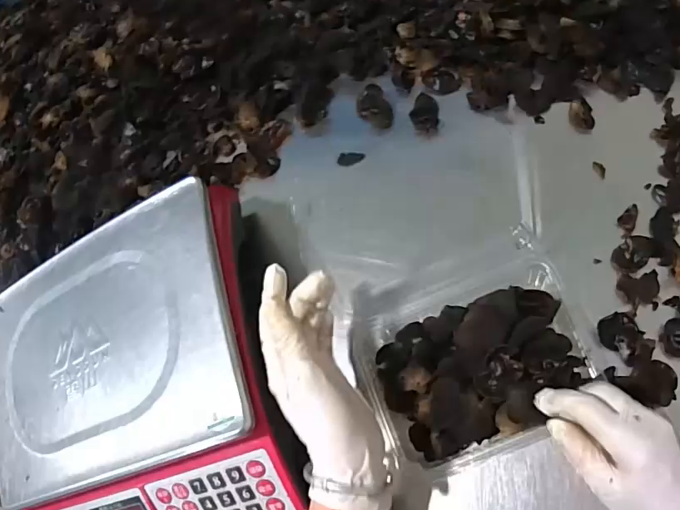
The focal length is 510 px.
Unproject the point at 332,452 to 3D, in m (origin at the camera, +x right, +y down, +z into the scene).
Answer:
(-0.006, 0.120, 0.297)

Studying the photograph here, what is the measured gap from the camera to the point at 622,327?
14.35 inches

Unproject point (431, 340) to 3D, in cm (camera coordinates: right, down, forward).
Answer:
(6.8, 6.3, 36.8)

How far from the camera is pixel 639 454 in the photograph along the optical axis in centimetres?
23.4

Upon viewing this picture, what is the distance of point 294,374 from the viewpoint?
1.019 ft

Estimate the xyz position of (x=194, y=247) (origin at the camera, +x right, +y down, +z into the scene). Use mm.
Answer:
(-115, -9, 395)

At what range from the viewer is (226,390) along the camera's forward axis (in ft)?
1.114

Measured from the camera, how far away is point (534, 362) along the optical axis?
36.3 centimetres

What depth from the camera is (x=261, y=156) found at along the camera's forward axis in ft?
1.726

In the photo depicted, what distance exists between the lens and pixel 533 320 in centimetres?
36.0

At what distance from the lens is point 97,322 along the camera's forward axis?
400 millimetres

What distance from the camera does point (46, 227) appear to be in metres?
0.566
